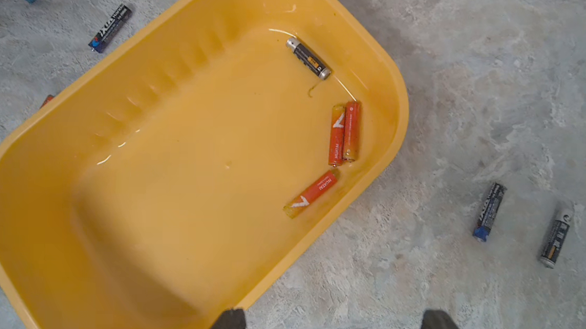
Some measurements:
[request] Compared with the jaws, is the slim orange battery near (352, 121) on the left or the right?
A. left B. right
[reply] B
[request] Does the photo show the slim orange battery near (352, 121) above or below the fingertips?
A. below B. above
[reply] B
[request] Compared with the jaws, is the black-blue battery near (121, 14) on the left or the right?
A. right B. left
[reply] B
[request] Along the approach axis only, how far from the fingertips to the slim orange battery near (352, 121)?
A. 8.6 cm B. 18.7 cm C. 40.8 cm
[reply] B
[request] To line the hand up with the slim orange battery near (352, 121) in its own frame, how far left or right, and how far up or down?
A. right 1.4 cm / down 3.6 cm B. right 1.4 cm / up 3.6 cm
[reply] A
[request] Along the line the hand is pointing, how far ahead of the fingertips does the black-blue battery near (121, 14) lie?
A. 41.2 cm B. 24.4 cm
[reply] B
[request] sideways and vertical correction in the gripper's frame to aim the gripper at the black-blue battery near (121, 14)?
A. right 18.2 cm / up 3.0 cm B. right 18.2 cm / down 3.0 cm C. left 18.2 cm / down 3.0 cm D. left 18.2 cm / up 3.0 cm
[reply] D
